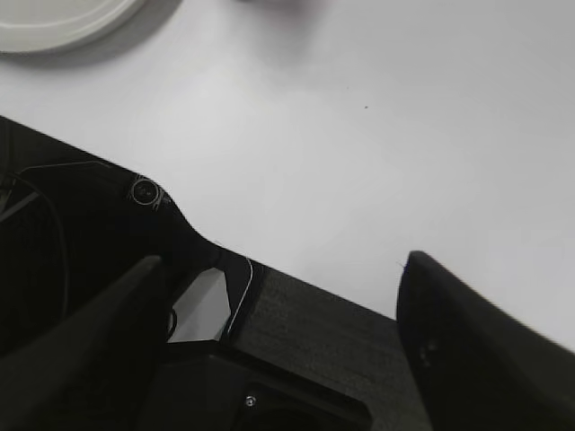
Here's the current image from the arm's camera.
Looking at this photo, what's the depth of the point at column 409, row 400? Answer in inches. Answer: 55.9
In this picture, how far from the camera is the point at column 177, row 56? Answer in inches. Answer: 11.3
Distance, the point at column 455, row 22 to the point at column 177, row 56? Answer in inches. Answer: 6.9
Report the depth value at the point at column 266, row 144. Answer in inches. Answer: 11.4
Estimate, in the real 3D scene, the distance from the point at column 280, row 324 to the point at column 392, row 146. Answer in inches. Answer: 49.2
